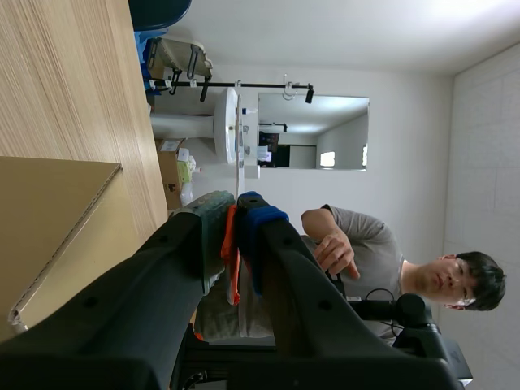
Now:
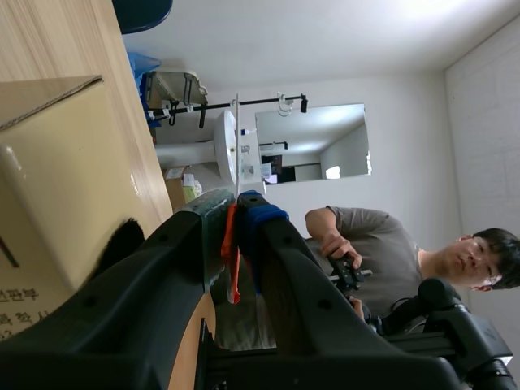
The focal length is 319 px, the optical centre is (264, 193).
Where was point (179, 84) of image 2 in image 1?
[185, 54]
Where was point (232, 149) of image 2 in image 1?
[231, 128]
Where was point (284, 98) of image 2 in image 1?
[291, 86]
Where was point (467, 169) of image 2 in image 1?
[460, 178]
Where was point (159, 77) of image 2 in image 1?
[164, 44]
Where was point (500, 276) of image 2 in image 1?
[473, 299]
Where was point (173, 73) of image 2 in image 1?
[179, 43]
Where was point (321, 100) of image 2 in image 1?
[326, 88]
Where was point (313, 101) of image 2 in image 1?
[318, 89]
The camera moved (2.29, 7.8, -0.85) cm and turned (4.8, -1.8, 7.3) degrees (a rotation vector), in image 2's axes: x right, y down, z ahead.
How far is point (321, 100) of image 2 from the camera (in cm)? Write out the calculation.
Match in image 1: (326, 88)
Lens distortion: small
With the camera's turn undone = (326, 88) rotated by (-4.8, 1.8, -7.3) degrees = (323, 109)
Shift in y = 109 - 100 = 9 px, too small to triangulate
Depth by eye ≈ 251.3 cm
